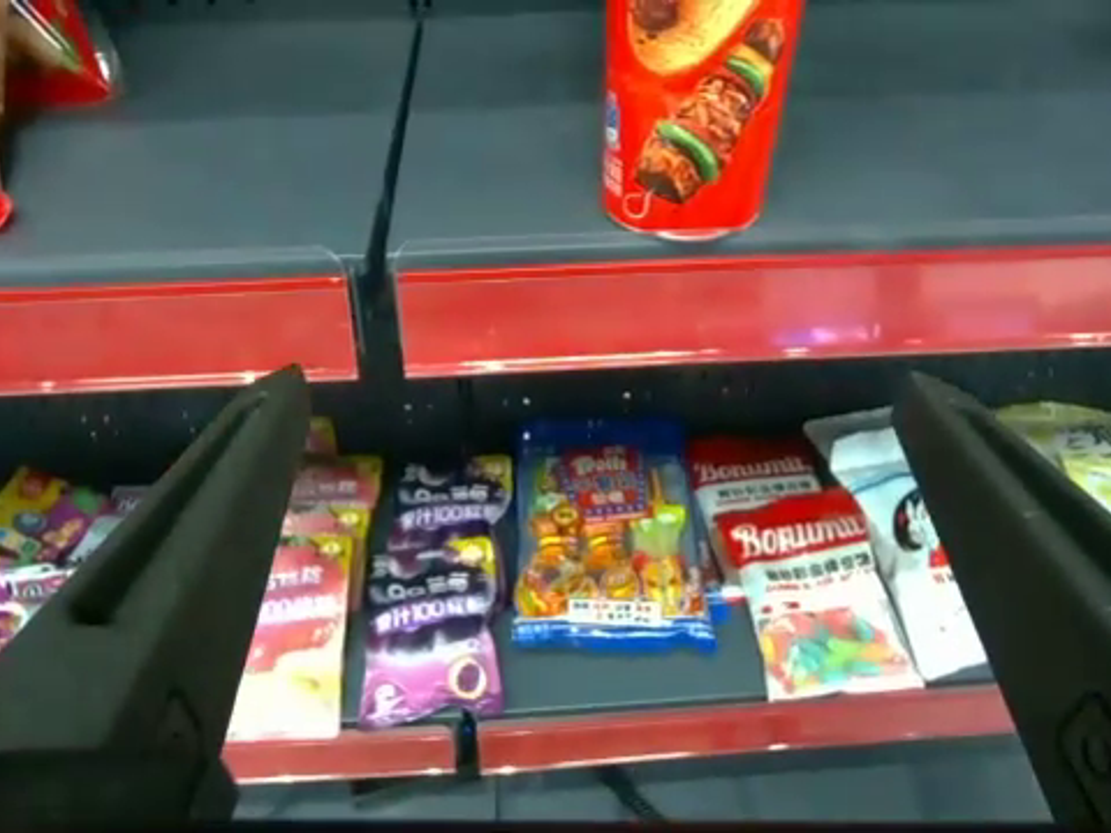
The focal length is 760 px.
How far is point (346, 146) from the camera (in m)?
0.352
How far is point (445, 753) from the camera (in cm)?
57.9
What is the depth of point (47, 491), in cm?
71.3
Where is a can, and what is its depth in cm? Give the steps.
Position in the image: (697, 49)
Endpoints: (605, 120), (778, 120)
Size in pixels = 778 - 605 = 173 px
Real size: about 6.0 cm
Distance = focal length * real size / size in pixels = 760 * 6.0 / 173 = 26.4 cm
